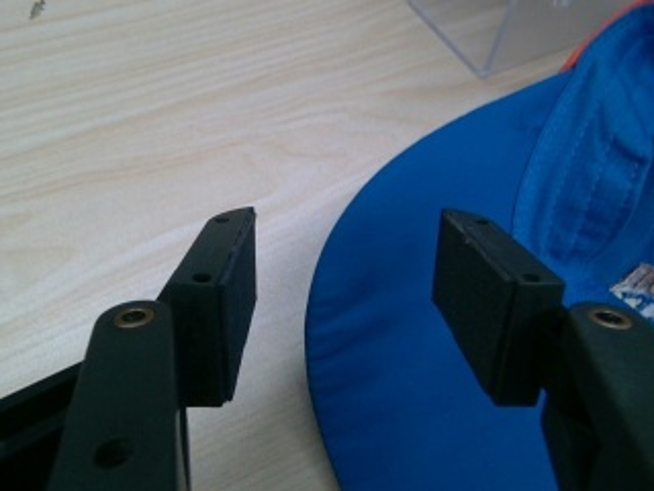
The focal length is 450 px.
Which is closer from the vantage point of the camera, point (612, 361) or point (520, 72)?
point (612, 361)

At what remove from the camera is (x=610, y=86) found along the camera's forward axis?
0.137 m

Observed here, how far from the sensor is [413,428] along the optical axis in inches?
4.74

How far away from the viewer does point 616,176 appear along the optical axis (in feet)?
0.419

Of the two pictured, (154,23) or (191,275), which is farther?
(154,23)

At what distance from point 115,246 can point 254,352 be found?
6.2cm

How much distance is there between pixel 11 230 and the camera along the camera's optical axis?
0.503 feet

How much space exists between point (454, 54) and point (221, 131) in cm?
11.4

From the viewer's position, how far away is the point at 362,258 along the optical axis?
0.395 feet

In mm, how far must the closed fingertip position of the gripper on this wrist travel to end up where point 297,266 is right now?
47

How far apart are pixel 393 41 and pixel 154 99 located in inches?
4.43

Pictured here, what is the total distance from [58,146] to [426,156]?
14.3cm

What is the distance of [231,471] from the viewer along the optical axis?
120 mm

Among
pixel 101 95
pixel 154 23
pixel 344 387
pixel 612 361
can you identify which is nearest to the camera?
pixel 612 361

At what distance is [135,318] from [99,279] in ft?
0.289

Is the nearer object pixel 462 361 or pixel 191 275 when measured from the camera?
pixel 191 275

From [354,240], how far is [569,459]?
0.226ft

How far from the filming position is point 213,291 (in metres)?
0.074

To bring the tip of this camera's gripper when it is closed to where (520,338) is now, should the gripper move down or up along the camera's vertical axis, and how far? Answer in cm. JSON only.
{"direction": "down", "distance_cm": 2.1}

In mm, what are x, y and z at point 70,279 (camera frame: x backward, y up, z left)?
(-145, -11, 85)

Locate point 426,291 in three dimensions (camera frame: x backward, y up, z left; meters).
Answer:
(-0.126, -0.013, -0.028)

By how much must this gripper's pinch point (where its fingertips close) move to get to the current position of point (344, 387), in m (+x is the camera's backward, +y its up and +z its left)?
(-0.012, -0.043, -0.002)

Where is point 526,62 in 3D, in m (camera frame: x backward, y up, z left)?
(-0.205, 0.084, -0.092)

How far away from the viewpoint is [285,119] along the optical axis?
0.183m

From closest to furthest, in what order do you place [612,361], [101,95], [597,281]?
[612,361], [597,281], [101,95]

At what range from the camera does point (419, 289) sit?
0.413ft

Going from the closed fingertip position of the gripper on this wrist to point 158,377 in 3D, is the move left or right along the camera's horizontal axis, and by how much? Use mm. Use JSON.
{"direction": "left", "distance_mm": 25}
